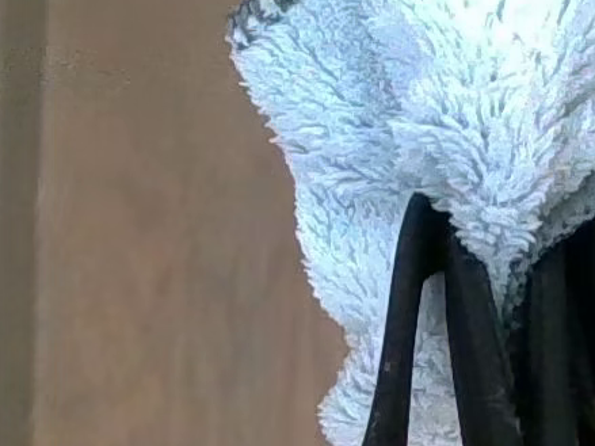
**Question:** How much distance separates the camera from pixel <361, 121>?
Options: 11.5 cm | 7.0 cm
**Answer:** 11.5 cm

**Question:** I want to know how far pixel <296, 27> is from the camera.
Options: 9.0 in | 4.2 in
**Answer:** 4.2 in

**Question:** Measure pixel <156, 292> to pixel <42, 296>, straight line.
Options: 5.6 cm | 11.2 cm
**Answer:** 5.6 cm

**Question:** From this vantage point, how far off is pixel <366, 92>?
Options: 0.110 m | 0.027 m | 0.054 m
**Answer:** 0.110 m

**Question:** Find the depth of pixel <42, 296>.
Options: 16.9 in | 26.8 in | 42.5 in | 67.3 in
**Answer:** 16.9 in

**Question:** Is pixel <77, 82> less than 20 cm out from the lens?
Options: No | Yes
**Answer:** No

